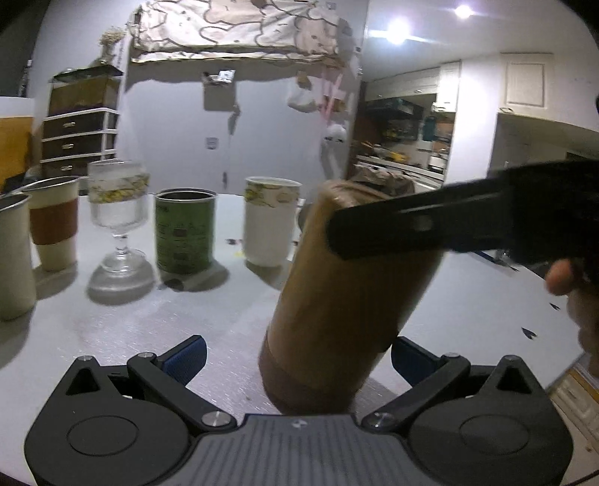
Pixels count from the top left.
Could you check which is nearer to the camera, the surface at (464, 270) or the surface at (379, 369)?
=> surface at (379, 369)
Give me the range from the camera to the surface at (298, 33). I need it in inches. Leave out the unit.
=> 36.9
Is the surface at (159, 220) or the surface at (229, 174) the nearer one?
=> surface at (159, 220)
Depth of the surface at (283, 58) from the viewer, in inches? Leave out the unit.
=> 38.8
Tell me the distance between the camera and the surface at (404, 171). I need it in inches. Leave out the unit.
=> 97.4
